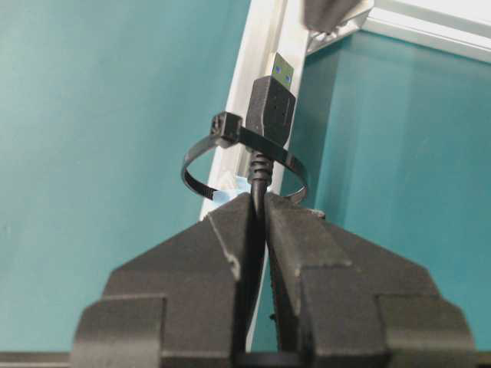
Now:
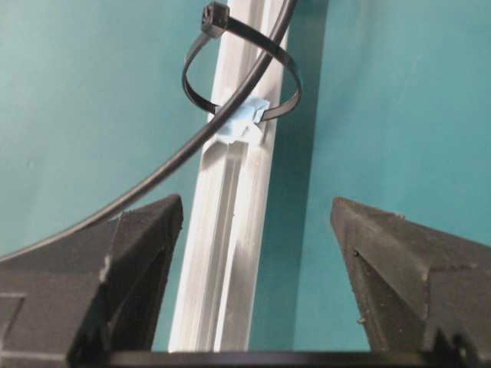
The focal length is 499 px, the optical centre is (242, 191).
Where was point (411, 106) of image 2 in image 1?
[416, 190]
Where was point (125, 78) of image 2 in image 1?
[118, 143]
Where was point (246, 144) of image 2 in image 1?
hidden
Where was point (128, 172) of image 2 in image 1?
[115, 248]
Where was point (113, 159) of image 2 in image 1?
[99, 231]
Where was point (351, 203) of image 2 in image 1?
moved
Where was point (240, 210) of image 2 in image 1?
hidden
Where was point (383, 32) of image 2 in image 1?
[391, 109]
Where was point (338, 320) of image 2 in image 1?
out of view
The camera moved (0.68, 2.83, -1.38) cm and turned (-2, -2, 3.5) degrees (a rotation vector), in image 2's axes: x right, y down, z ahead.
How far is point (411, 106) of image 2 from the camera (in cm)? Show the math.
Same point in image 1: (416, 190)
Lens distortion: small
With the camera's turn undone = (416, 190) rotated by (2, 2, -3.5) degrees = (435, 161)
Disparity in y = 161 - 106 = 55 px
Pixels from centre = 161 - 191 = -30 px
Depth = (focal length × move down - pixels from centre × move ahead) / disparity = (499 × 2.83 - (-30) × (-1.38)) / 55 = (1412.17 - 41.4) / 55 = 1370.77 / 55 = 24.9 cm
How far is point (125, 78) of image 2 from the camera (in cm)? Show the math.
Same point in image 1: (118, 143)
Lens distortion: small
With the camera's turn undone = (118, 143) rotated by (2, 2, -3.5) degrees = (133, 133)
Disparity in y = 133 - 78 = 55 px
Pixels from centre = 133 - 191 = -58 px
Depth = (focal length × move down - pixels from centre × move ahead) / disparity = (499 × 2.83 - (-58) × (-1.38)) / 55 = (1412.17 - 80.04) / 55 = 1332.13 / 55 = 24.2 cm
